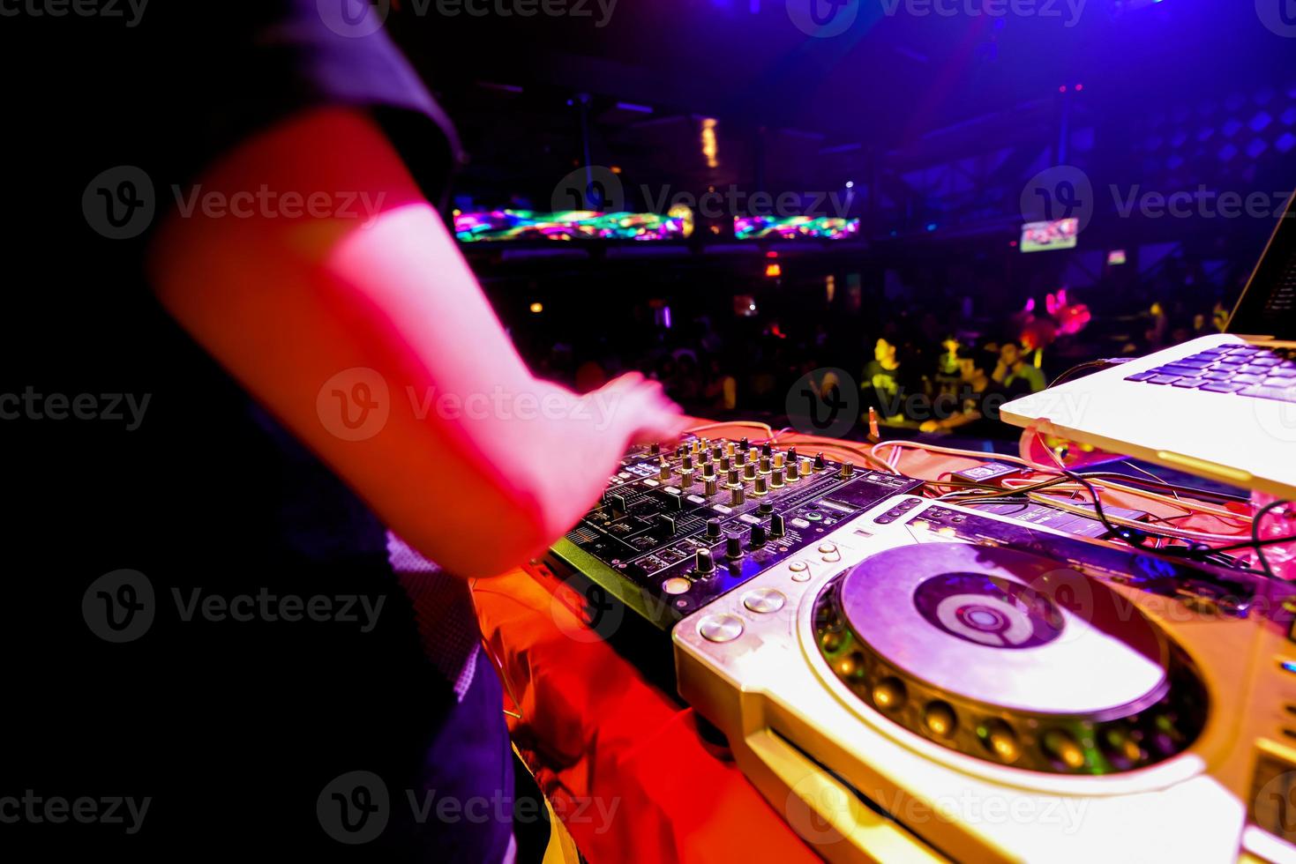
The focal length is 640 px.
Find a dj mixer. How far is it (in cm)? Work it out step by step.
Location: (707, 522)
Endpoints: (550, 569), (920, 480)
Apparent size = sqrt((920 - 550)^2 + (569 - 480)^2) = 381 px
True size: about 32.0 cm
Depth = focal length * true size / apparent size = 640 * 32.0 / 381 = 53.8 cm
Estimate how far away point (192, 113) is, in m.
0.204
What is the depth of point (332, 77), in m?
0.209
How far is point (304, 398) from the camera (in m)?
0.232
